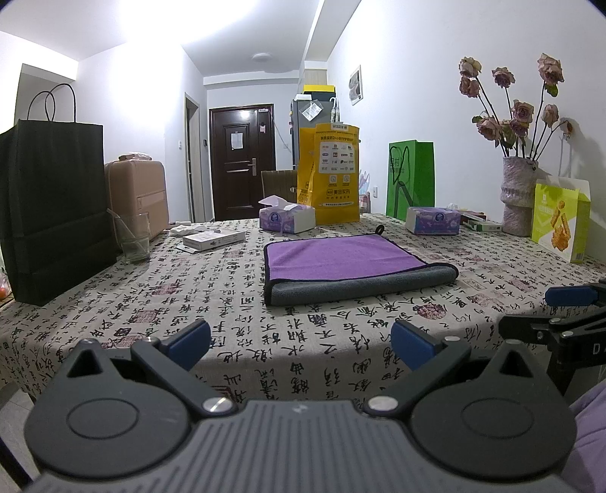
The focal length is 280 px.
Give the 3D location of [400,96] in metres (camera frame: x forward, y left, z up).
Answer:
(1.559, -0.644, 1.014)

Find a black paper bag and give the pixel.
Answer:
(53, 205)

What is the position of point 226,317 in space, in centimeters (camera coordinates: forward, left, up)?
(33.4, 9.3, -8.0)

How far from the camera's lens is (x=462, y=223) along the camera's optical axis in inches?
32.21

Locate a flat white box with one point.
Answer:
(214, 239)

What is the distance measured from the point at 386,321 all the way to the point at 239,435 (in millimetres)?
292

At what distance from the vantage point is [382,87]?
1.80 m

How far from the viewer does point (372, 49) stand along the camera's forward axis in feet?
5.98

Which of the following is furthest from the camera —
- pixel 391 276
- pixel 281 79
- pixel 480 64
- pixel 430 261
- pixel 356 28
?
pixel 281 79

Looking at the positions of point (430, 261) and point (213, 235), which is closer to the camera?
point (430, 261)

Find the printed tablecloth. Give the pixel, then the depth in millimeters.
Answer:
(227, 303), 371 millimeters

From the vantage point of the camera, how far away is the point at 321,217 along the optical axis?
0.85m

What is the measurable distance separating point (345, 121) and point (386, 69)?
4.201ft

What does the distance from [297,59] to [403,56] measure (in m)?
2.99

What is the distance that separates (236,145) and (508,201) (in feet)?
15.57

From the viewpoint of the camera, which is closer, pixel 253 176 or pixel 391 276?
pixel 391 276

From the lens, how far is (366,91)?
2.15 meters

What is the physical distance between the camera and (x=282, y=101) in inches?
179.83

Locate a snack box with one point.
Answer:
[560, 220]

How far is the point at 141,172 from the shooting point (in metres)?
0.63

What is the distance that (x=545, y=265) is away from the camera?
0.44 meters

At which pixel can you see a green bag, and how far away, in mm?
(411, 178), 835 mm

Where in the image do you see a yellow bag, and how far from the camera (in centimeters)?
(335, 175), 80.4 centimeters
